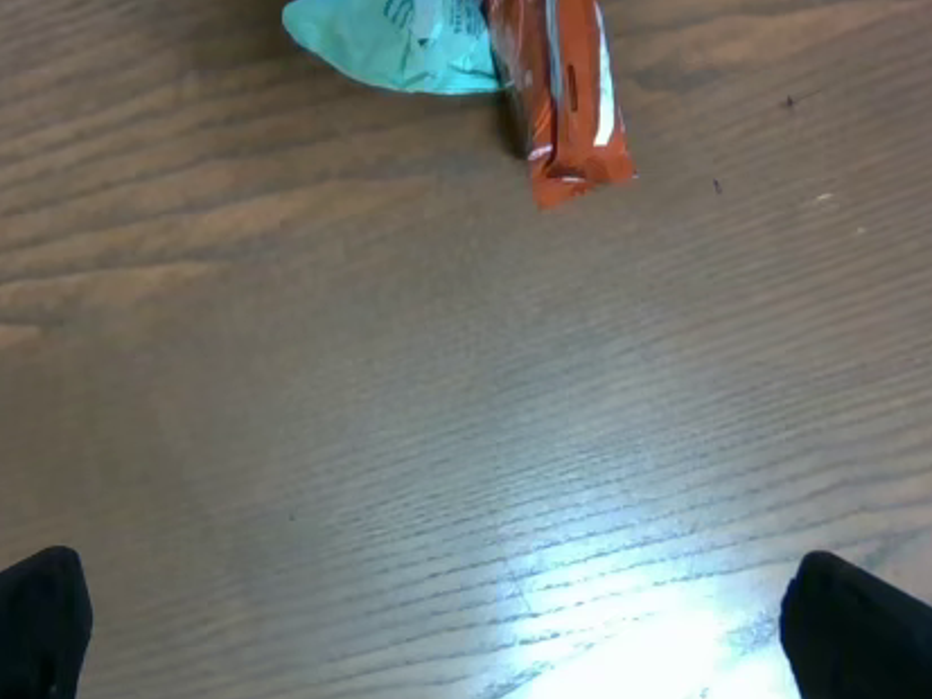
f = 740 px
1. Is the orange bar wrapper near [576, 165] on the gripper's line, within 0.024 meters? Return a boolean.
false
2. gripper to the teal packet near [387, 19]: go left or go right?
Easy: left.
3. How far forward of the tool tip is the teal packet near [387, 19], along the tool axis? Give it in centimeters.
It's 17.3 centimeters.
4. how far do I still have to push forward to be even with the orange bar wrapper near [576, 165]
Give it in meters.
Something like 0.167 meters.
